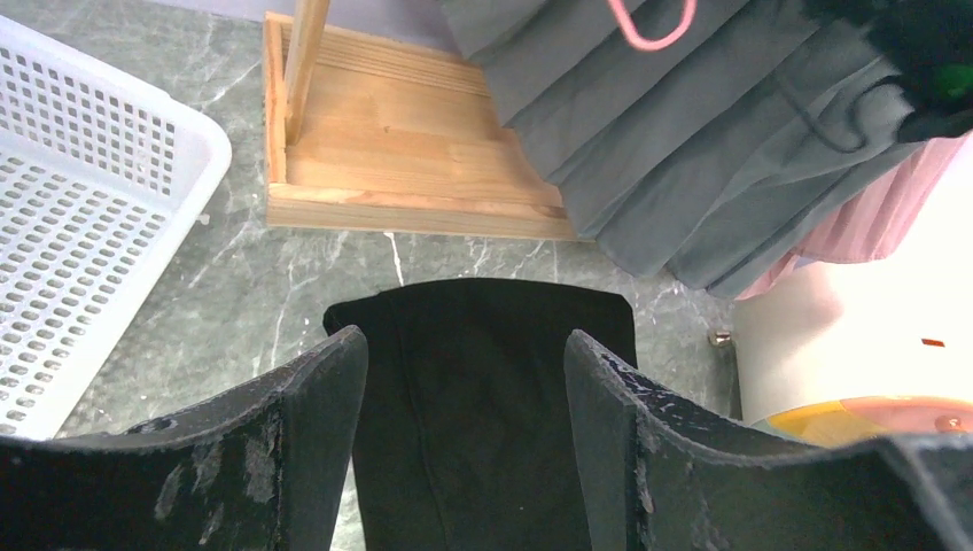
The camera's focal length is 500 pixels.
Determine how far the end effector tips are from the cloth at pixel (464, 344). (Unit: mm)

approx 369 mm

